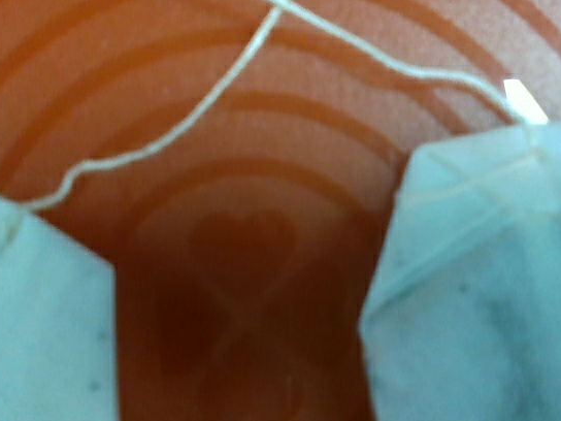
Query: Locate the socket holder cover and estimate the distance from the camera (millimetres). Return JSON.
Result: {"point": null, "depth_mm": null}
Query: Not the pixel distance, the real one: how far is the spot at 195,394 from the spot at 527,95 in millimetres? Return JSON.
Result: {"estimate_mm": 47}
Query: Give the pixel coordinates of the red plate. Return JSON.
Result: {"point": [249, 238]}
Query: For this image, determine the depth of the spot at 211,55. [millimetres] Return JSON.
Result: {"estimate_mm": 67}
